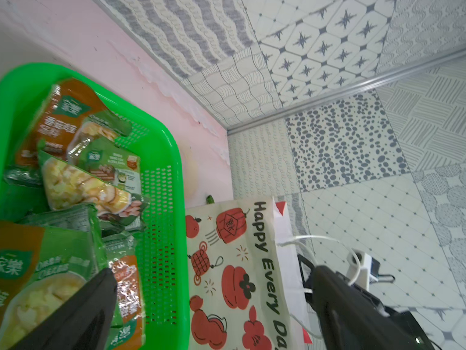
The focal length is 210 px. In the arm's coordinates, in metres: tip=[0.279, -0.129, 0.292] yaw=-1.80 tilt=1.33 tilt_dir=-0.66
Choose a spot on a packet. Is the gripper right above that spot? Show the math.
Packet: pixel (42, 262)
Spot straight below the gripper: (12, 296)
Error right in the image ≈ 0.006 m
Error up in the image ≈ 0.026 m
Image right, in the arm's axes = (cos(yaw), sin(yaw)) = (cos(-1.80), sin(-1.80)) = (-0.227, -0.974)
Image up, in the arm's axes = (-sin(yaw), cos(yaw)) = (0.974, -0.227)
Move = error right × image right + error up × image up = 0.006 × (-0.227, -0.974) + 0.026 × (0.974, -0.227) = (0.024, -0.012) m
Goal = tip + move = (0.279, -0.129) + (0.024, -0.012) = (0.303, -0.141) m
Distance to move = √(0.024² + (-0.012)²) = 0.027 m
Lined up (within 0.02 m)? 0.027 ≥ 0.02, so no
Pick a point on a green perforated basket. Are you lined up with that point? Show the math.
Green perforated basket: pixel (166, 295)
Spot straight below the gripper: (12, 296)
Error right in the image ≈ 0.204 m
Error up in the image ≈ 0.013 m
Image right, in the arm's axes = (cos(yaw), sin(yaw)) = (cos(-1.80), sin(-1.80)) = (-0.227, -0.974)
Image up, in the arm's axes = (-sin(yaw), cos(yaw)) = (0.974, -0.227)
Move = error right × image right + error up × image up = 0.204 × (-0.227, -0.974) + 0.013 × (0.974, -0.227) = (-0.034, -0.202) m
Goal = tip + move = (0.279, -0.129) + (-0.034, -0.202) = (0.245, -0.331) m
Distance to move = √((-0.034)² + (-0.202)²) = 0.205 m
Lined up (within 0.02 m)? 0.205 ≥ 0.02, so no
